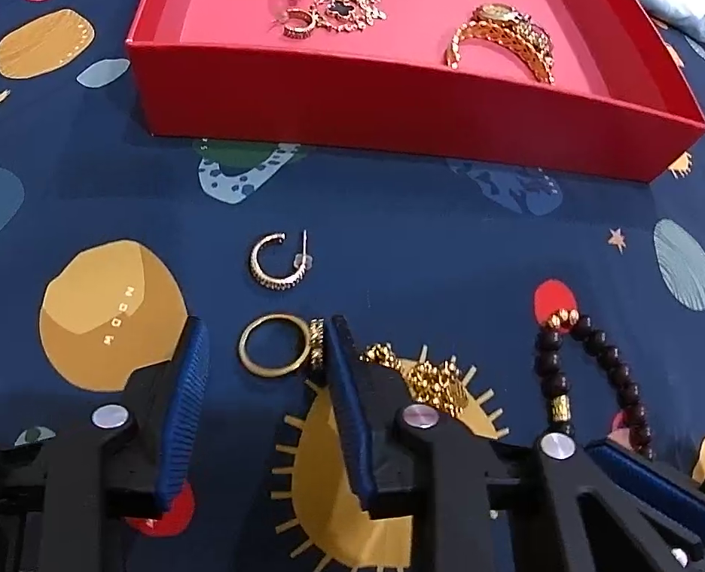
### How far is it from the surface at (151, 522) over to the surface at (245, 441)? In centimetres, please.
3 centimeters

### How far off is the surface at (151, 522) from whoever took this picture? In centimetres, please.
10 centimeters

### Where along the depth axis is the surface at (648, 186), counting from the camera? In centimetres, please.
20 centimeters

